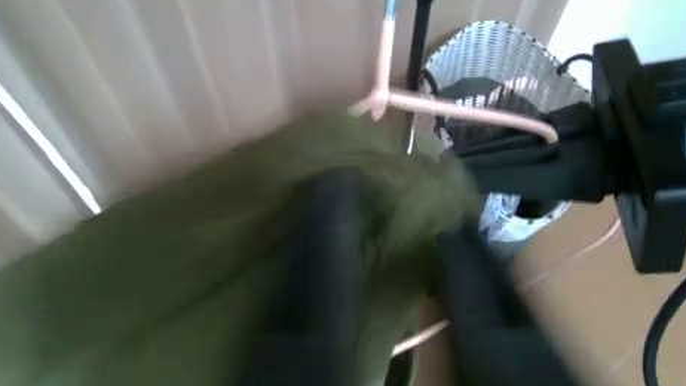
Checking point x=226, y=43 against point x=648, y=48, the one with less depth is point x=226, y=43.
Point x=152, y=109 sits 81.7 cm from the camera.
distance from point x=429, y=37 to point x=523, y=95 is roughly 27.2 cm
